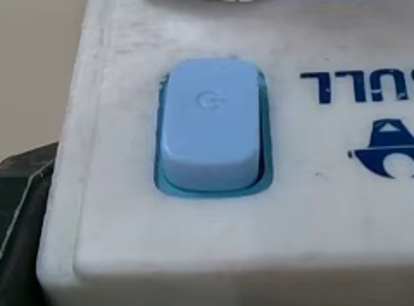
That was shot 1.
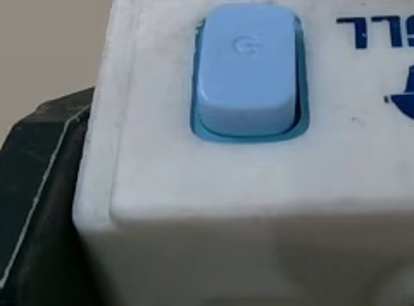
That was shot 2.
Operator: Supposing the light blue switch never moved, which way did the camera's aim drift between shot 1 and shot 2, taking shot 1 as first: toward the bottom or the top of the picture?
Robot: the bottom
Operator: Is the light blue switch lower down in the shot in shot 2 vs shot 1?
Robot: no
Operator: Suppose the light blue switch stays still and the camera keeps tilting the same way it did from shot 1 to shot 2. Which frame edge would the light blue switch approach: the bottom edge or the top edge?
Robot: the top edge
